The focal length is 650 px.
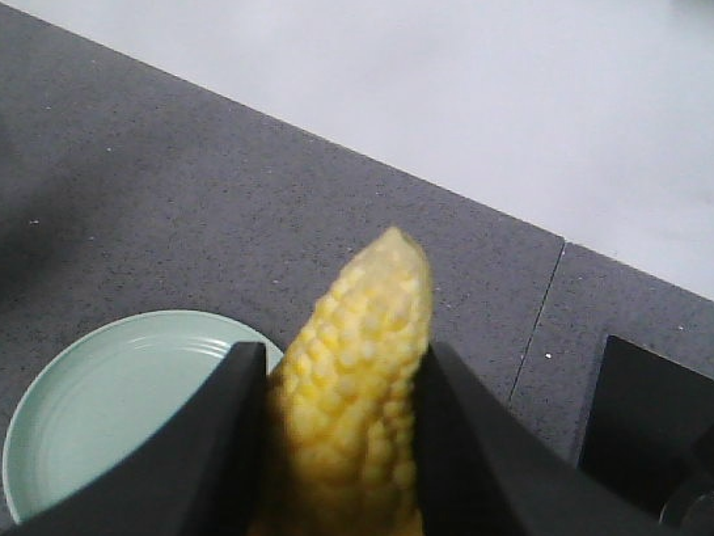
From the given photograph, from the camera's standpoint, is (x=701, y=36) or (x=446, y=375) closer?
(x=446, y=375)

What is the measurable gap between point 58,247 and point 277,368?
0.52m

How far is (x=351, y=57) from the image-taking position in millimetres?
649

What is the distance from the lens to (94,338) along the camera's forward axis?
482 millimetres

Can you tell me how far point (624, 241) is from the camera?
2.148ft

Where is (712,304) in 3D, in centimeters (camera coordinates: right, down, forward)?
(34.7, 3.5, 64.9)

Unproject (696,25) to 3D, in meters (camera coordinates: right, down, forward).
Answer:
(0.263, -0.189, 0.501)

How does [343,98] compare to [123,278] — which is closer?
[123,278]

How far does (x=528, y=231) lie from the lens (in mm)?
678

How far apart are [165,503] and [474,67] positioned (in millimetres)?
587

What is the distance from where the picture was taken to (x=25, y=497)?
40.7 cm

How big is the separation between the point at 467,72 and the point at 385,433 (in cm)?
57.0

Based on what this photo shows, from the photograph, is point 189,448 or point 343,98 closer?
point 189,448

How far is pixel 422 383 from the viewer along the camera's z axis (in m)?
0.11

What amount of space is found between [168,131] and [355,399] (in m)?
0.65

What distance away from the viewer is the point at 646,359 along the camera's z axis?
58.1 cm

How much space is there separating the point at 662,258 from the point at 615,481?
0.822ft

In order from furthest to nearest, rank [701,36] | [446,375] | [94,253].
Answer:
[94,253]
[701,36]
[446,375]

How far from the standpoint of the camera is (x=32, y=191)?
0.61m

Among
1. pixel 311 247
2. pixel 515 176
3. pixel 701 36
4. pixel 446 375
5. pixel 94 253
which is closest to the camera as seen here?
pixel 446 375

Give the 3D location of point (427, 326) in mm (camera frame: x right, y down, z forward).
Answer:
(12, 10, 114)

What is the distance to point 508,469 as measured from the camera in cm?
7.6

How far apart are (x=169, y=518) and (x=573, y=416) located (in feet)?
1.70
